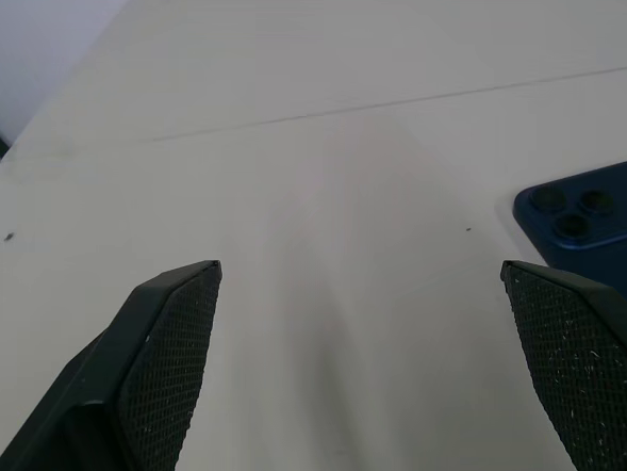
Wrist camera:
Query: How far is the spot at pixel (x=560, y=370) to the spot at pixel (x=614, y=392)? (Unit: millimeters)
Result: 15
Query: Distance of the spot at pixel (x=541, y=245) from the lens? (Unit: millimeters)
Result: 176
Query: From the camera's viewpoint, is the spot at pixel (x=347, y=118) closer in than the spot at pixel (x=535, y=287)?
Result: no
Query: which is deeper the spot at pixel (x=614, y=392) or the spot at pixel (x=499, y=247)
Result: spot at pixel (x=499, y=247)
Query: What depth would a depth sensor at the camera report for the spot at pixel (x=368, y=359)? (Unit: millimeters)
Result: 160
